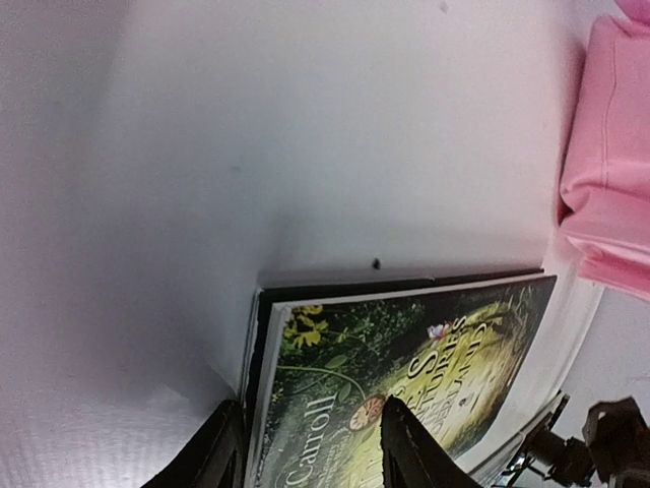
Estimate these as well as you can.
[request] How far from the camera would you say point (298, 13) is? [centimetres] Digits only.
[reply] 7.0
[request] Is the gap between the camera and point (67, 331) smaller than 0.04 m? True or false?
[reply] False.
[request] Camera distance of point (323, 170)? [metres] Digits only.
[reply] 0.087
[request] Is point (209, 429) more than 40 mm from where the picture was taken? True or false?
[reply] True.
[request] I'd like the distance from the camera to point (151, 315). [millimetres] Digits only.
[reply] 72
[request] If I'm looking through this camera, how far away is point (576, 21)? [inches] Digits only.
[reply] 6.5
